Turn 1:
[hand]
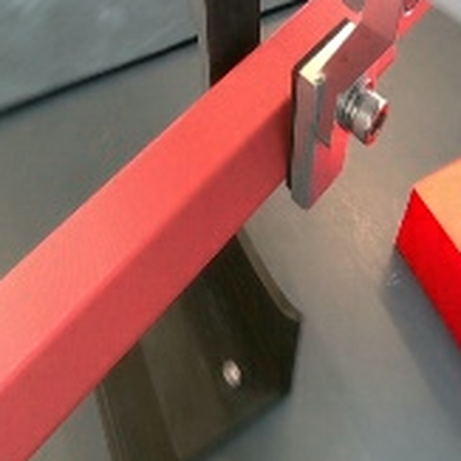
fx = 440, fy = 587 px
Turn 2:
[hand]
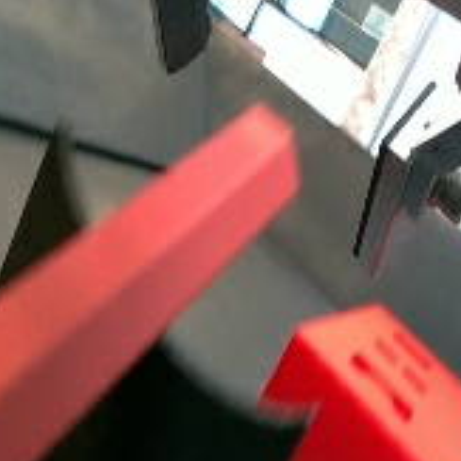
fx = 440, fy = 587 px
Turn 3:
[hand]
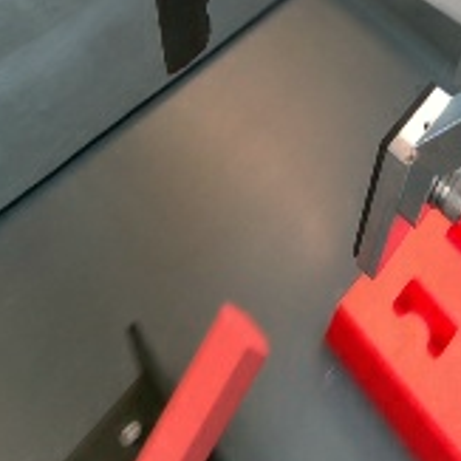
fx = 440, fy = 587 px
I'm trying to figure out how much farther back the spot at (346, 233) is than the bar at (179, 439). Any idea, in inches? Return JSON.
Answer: {"answer_in": 6.2}
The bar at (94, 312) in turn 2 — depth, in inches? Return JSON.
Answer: {"answer_in": 4.3}
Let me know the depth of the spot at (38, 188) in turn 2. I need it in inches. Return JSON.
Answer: {"answer_in": 6.6}
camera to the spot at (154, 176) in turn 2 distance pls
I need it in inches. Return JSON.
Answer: {"answer_in": 19.0}
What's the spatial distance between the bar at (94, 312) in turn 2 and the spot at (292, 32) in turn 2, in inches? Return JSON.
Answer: {"answer_in": 102.6}
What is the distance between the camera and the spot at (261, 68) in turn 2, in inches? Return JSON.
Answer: {"answer_in": 24.5}
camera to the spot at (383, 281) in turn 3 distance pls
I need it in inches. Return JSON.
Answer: {"answer_in": 12.7}
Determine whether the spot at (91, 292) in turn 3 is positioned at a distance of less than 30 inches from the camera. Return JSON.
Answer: {"answer": true}
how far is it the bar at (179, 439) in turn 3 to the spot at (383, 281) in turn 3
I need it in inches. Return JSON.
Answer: {"answer_in": 6.8}
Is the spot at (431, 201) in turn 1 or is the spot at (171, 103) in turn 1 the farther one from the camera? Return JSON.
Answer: {"answer": "spot at (171, 103) in turn 1"}
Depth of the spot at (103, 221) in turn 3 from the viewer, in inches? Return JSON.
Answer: {"answer_in": 15.4}
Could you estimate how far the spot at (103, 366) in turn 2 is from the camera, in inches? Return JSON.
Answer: {"answer_in": 4.5}
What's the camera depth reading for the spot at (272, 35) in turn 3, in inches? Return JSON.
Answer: {"answer_in": 19.6}
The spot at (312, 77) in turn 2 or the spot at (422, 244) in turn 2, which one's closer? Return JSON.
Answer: {"answer": "spot at (422, 244) in turn 2"}
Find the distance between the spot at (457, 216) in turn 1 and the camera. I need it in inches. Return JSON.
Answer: {"answer_in": 10.9}
